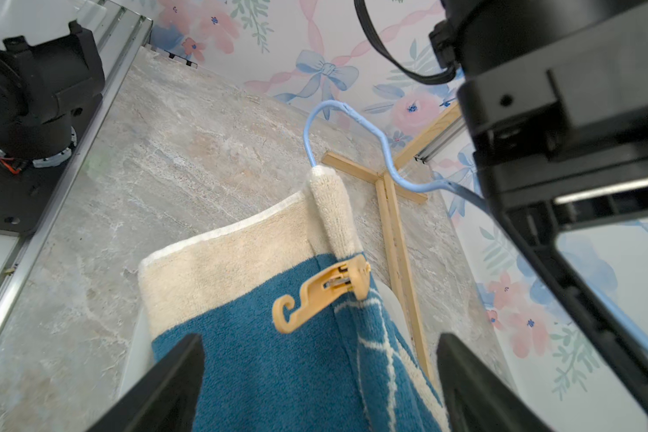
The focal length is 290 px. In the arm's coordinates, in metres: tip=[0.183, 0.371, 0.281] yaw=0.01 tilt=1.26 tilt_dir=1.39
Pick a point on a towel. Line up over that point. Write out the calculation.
Towel: pixel (268, 372)
Spot straight below the gripper: (223, 399)
Gap right in the picture ≈ 0.021 m
Gap up in the picture ≈ 0.014 m
Picture right, in the arm's axes = (cos(yaw), sin(yaw)) = (cos(0.01), sin(0.01)) = (1.000, 0.010)
Picture up, in the arm's axes = (-sin(yaw), cos(yaw)) = (-0.010, 1.000)
Move = gap right × picture right + gap up × picture up = 0.021 × (1.000, 0.010) + 0.014 × (-0.010, 1.000) = (0.021, 0.014) m
New position = tip + move = (0.183, 0.371) + (0.021, 0.014) = (0.204, 0.385) m
Length of the move = √(0.021² + 0.014²) = 0.025 m
Lined up before the move (within 0.02 m)? 0.025 ≥ 0.02, so no
